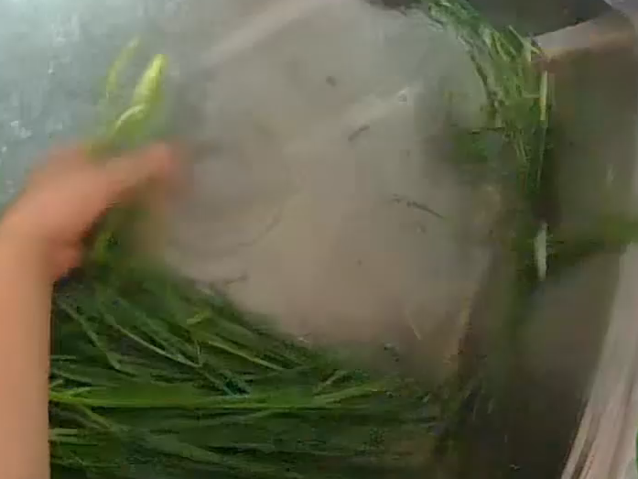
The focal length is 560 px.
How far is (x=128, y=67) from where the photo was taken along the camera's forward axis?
345mm

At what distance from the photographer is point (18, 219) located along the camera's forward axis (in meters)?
0.275

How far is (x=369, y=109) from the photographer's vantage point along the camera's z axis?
0.437 m

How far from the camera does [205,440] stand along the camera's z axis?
1.125 feet

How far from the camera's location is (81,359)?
0.329 metres

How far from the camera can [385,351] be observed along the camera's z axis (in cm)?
41.6
